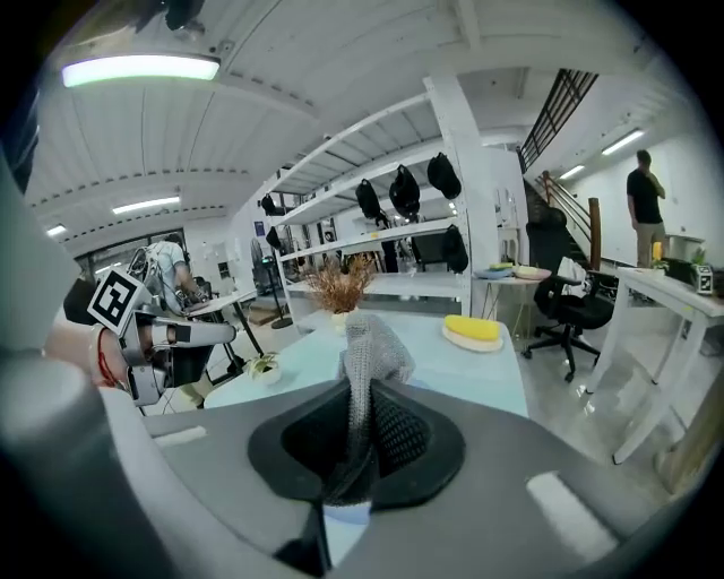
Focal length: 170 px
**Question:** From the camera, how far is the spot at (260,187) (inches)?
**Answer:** Somewhere near 114.8 in.

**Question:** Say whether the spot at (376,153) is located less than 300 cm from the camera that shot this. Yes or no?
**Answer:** yes

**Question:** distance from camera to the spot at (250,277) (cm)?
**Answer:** Roughly 405.7 cm.

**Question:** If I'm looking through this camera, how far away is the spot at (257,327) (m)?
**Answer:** 2.670 m from the camera.

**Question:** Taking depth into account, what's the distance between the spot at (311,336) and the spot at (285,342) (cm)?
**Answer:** It comes to 174.3 cm.

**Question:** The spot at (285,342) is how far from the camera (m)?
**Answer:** Looks like 2.072 m.

